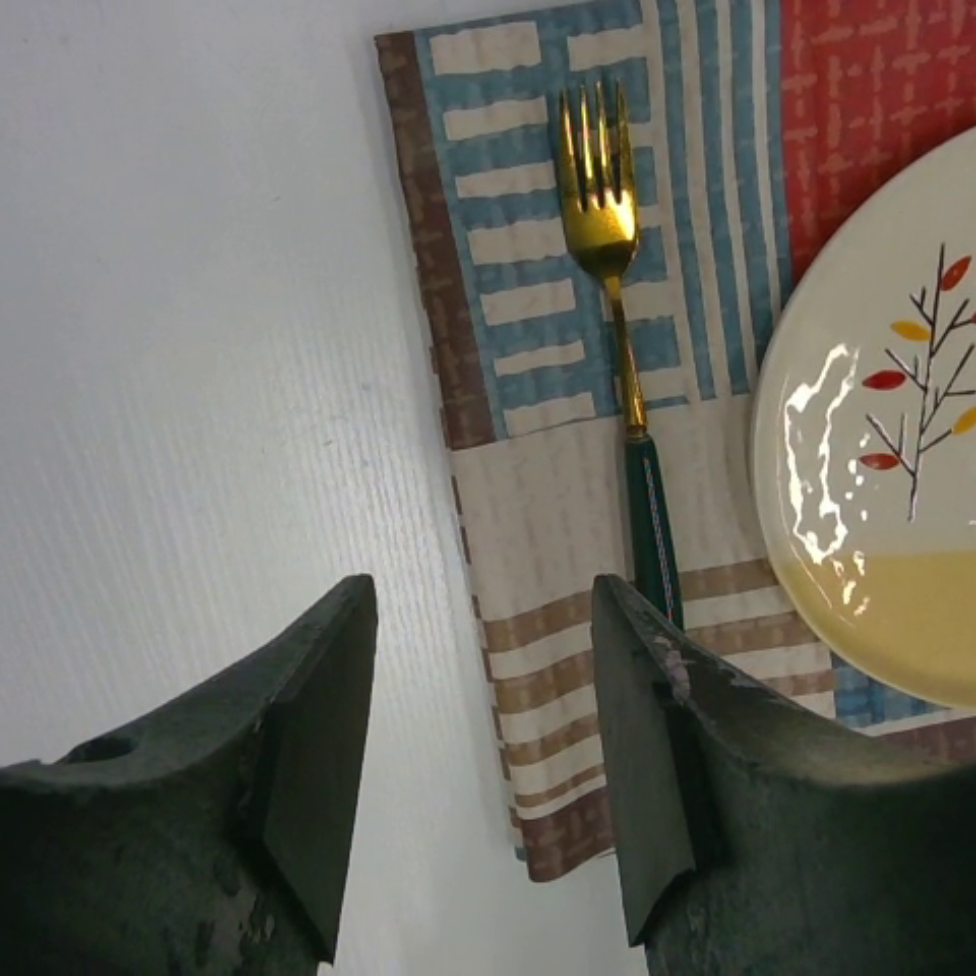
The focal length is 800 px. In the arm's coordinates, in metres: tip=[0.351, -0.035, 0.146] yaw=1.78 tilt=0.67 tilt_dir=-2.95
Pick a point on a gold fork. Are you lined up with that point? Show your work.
Gold fork: at (602, 204)
Where the gripper would land if lowered vertically: (478, 469)
Error right in the image ≈ 0.040 m
Error up in the image ≈ 0.084 m
Image right, in the arm's axes = (cos(yaw), sin(yaw)) = (cos(1.78), sin(1.78)) = (-0.208, 0.978)
Image up, in the arm's axes = (-sin(yaw), cos(yaw)) = (-0.978, -0.208)
Move = error right * image right + error up * image up = 0.040 * (-0.208, 0.978) + 0.084 * (-0.978, -0.208) = (-0.090, 0.022) m
Goal = tip + move = (0.351, -0.035) + (-0.090, 0.022) = (0.261, -0.013) m
Distance to move = sqrt((-0.090)^2 + 0.022^2) = 0.093 m
Lined up (within 0.02 m)? 0.093 >= 0.02, so no
